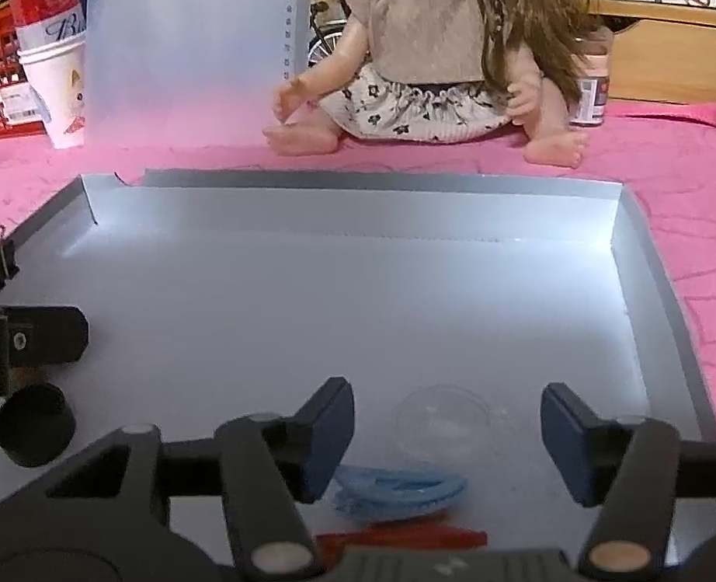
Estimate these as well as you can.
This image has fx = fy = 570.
In this photo, does the point at <594, 374> lie less than 10 cm from the point the shot was taken from? Answer: no
In this photo, does the point at <300, 39> lie less than 70 cm from the point the shot was taken from? Answer: yes
In this photo, does the point at <503, 534> lie less than 7 cm from the point the shot was taken from? Answer: no
In this photo, does the point at <9, 285> lie less than 10 cm from the point the shot was taken from? Answer: no
In this photo, does the point at <22, 99> lie less than 80 cm from the point the shot was taken from? Answer: yes
In this photo, does the point at <531, 411> lie less than 10 cm from the point the shot was taken from? Answer: no
Where along the depth axis is the point at <248, 7>, counting from the camera (centimeters)? Tell me briefly. Answer: The camera is 40.2 cm from the point at <248, 7>.
For the log: distance between the point at <22, 99> and the point at <531, 411> (centimeters)? Tell me briefly. Answer: It comes to 59.9 cm.
